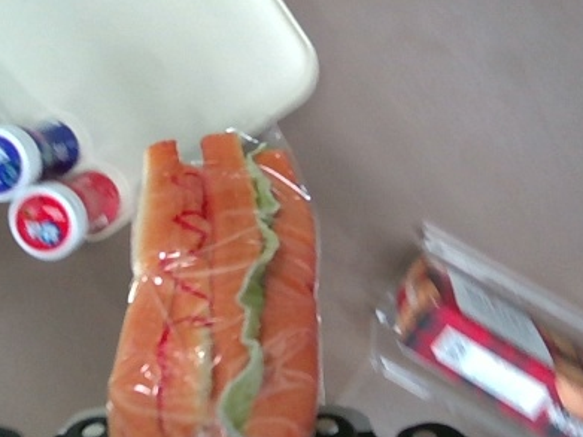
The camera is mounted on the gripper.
nearer of the surface at (6, 358) and the sandwich near (219, 315): The sandwich near (219, 315).
camera-to-surface at (325, 321) distance: 49.6 cm.
the surface at (427, 170) camera distance: 45.6 cm.
the sandwich near (219, 315) ↔ the surface at (6, 358) distance: 50.6 cm.
viewer distance to the surface at (401, 208): 46.5 cm.
the surface at (457, 67) depth from viewpoint: 43.4 cm.
